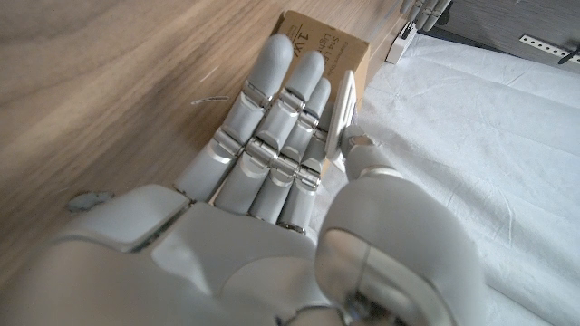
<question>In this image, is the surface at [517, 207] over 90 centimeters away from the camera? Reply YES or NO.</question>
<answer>NO</answer>
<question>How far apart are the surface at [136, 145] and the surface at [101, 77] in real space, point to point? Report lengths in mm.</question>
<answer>approx 45 millimeters</answer>
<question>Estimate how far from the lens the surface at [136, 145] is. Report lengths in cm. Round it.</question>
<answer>The depth is 14 centimeters.</answer>
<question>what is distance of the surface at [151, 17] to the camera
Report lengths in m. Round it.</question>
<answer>It's about 0.11 meters away.</answer>
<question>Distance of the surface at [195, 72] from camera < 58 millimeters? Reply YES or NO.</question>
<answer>NO</answer>
